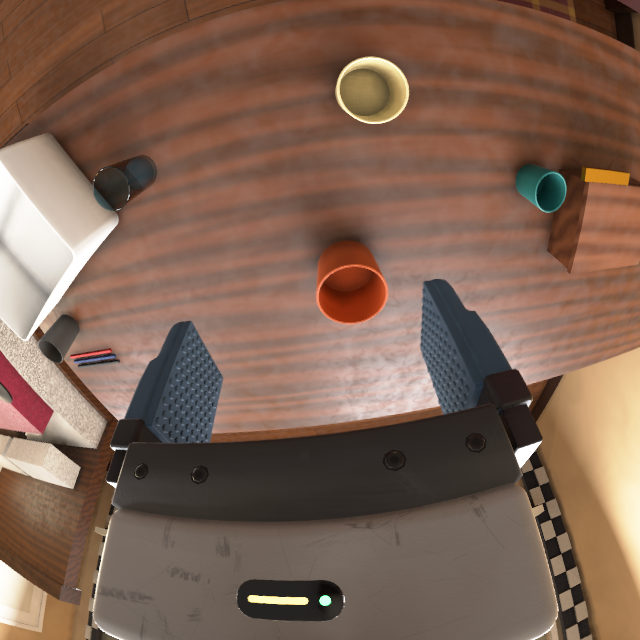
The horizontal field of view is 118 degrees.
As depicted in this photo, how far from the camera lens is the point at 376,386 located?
0.688m

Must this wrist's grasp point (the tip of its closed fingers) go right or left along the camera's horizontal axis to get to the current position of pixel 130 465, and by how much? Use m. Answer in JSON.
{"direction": "left", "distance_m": 0.045}

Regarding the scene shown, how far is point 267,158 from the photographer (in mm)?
380

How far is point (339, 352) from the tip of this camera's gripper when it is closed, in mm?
488

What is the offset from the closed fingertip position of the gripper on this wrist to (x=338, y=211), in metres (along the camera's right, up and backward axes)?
(0.031, 0.164, -0.303)

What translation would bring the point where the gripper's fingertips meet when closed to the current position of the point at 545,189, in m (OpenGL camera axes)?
(0.369, 0.218, -0.249)

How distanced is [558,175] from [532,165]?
0.048 meters

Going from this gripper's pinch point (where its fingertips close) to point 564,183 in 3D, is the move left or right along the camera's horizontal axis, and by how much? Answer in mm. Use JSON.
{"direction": "right", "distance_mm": 367}

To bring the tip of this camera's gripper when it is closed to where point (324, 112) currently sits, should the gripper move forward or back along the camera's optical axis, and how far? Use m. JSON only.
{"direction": "forward", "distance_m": 0.211}

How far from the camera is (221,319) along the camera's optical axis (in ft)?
1.815

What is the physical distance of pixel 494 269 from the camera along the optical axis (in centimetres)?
49.8

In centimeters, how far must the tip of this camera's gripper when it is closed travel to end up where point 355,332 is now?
45.7

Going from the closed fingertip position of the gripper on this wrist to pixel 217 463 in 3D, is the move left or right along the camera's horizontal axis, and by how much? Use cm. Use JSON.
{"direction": "left", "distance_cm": 1.9}

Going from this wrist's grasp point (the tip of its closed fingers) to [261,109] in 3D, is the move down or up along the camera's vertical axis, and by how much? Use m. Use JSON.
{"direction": "up", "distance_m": 0.280}

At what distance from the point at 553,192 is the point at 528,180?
6.0cm

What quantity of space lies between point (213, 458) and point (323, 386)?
2.060 ft

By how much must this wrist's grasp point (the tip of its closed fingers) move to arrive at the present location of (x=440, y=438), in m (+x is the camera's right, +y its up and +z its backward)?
(0.029, -0.018, 0.072)

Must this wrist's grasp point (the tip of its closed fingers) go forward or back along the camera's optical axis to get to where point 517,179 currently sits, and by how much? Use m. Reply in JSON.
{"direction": "forward", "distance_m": 0.253}

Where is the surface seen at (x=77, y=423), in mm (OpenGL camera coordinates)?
(-1501, -641, -1441)

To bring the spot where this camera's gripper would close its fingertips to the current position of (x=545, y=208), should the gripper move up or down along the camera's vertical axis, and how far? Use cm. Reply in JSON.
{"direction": "up", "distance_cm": 17.6}
